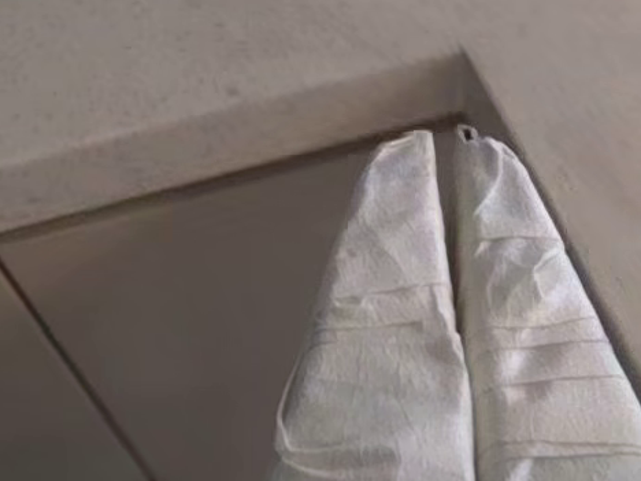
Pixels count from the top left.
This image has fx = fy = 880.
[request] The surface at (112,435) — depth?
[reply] Roughly 53.4 centimeters.
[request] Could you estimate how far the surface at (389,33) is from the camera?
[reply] It's roughly 37.3 centimeters from the lens.
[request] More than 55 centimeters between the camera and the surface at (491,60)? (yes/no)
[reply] no
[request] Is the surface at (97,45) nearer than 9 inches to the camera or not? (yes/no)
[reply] no
